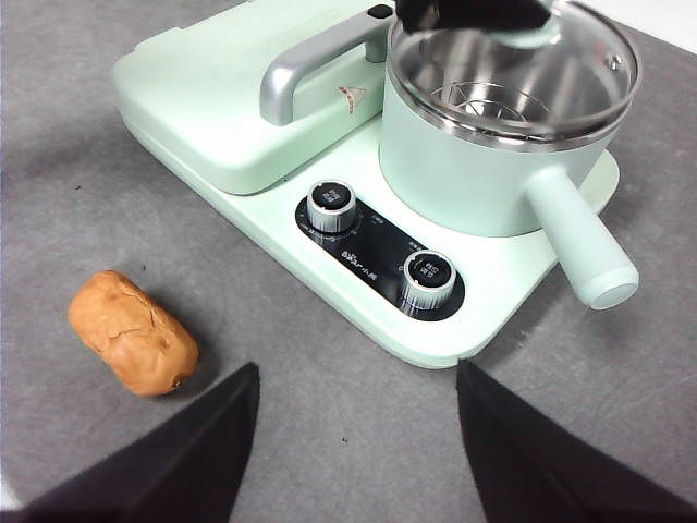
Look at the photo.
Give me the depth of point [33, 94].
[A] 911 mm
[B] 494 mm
B
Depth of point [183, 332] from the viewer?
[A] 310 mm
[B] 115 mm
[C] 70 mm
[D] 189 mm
A
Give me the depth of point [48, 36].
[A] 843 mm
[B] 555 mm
B
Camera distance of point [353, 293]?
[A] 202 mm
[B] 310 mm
B
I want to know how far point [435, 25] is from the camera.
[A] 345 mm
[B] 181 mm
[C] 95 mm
A
